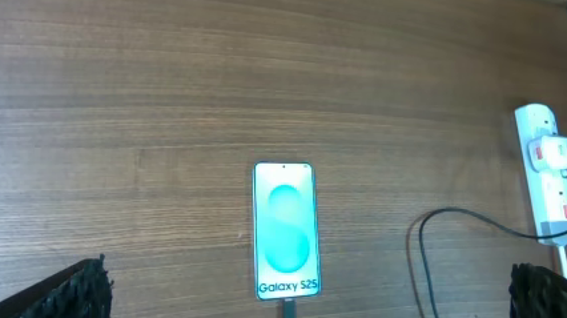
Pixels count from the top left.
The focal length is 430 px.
Of the spot at pixel (x=525, y=289) and the spot at pixel (x=123, y=43), the camera is closer to the spot at pixel (x=525, y=289).
In camera coordinates, the spot at pixel (x=238, y=108) has a depth of 502 millimetres.
From the lens, the spot at pixel (x=290, y=185) is about 490 millimetres away.
The camera sees the spot at pixel (x=238, y=302) at a depth of 455 millimetres.
The image puts the spot at pixel (x=257, y=257) at a depth of 465 millimetres.
Measured from the camera, the spot at pixel (x=465, y=174) is 577 millimetres away.
The Euclidean distance from the spot at pixel (x=465, y=174) to the spot at pixel (x=290, y=185) measures 257 millimetres.
